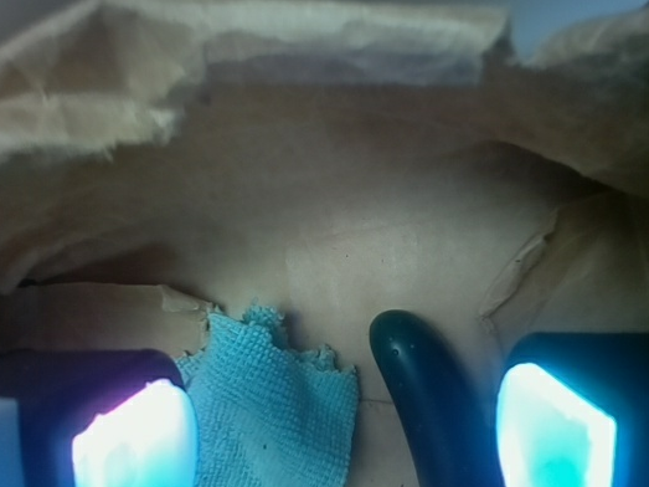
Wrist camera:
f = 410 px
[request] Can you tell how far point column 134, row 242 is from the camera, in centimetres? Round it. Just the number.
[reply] 16
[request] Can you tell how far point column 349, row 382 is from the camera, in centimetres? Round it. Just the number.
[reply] 14
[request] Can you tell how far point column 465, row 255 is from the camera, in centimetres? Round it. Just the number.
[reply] 14
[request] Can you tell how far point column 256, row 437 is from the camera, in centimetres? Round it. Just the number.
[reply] 12
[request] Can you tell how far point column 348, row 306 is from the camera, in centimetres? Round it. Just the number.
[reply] 15
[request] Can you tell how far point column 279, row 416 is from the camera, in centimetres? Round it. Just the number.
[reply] 12
